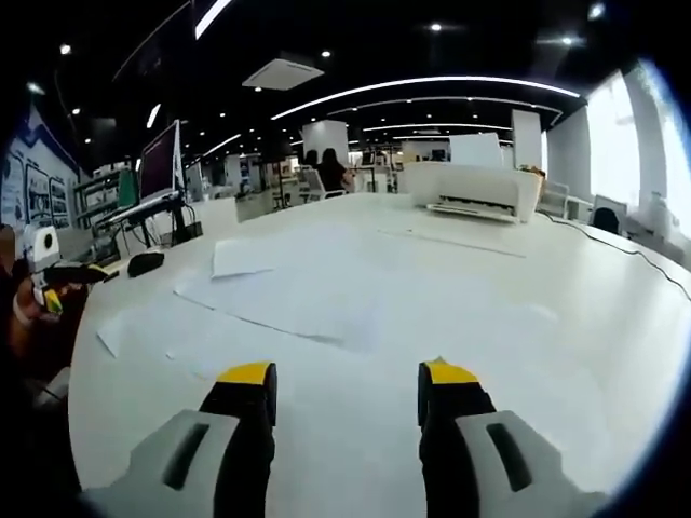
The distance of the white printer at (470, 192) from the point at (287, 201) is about 171 inches.
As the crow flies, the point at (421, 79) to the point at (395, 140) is 90 inches.
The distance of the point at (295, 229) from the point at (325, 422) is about 18 inches.
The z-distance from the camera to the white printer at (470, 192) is 23 inches.
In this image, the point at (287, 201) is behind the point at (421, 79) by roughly 66 inches.
